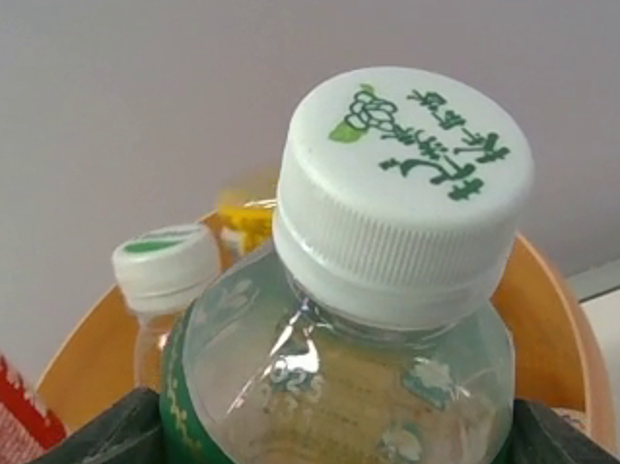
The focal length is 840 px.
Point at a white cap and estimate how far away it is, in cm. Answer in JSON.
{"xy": [407, 179], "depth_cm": 9.6}
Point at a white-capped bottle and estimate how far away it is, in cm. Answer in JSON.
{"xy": [337, 367], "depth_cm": 10.8}
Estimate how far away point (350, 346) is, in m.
0.107
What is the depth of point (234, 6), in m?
0.393
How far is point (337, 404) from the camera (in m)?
0.108
